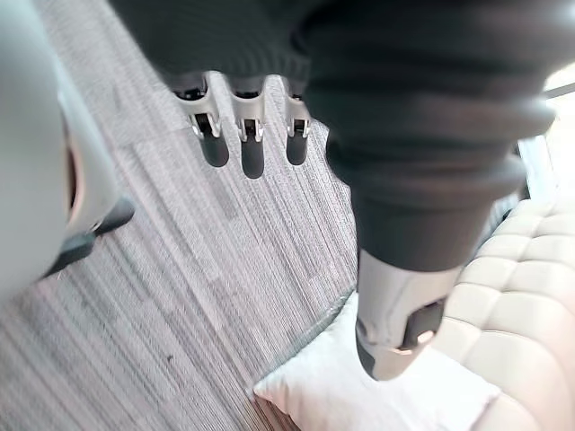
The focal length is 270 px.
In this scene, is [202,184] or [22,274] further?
[202,184]

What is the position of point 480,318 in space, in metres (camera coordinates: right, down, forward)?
(0.591, 0.304, 0.853)

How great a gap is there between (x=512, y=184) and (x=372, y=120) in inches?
1.34

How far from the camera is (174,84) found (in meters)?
0.103

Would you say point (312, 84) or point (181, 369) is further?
point (181, 369)

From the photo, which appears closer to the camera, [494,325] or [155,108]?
[155,108]

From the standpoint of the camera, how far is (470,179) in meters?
0.054

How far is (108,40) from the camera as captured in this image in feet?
1.577

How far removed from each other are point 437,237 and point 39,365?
0.611 m

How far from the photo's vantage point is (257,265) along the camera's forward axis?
0.642 m

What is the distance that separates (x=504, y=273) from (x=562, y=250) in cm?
24.0

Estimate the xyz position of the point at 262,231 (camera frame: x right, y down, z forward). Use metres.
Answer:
(-0.075, 0.021, 0.656)

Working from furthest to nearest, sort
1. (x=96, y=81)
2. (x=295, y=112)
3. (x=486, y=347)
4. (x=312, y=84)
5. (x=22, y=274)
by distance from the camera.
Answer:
(x=486, y=347) > (x=96, y=81) > (x=22, y=274) > (x=295, y=112) > (x=312, y=84)

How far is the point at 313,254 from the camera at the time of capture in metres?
0.735

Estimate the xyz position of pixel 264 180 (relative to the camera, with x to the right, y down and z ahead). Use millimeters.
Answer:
(-72, -105, 667)

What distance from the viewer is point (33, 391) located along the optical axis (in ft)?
1.375

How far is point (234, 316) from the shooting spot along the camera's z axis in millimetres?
601

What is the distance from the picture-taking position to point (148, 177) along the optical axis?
51.9 cm

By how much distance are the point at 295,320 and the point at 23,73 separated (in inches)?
25.37

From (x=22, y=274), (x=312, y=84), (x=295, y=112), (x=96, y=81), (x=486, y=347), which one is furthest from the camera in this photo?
(x=486, y=347)

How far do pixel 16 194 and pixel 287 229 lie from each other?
0.551 m

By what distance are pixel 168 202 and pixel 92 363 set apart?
0.307 m

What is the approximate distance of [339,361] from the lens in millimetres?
622
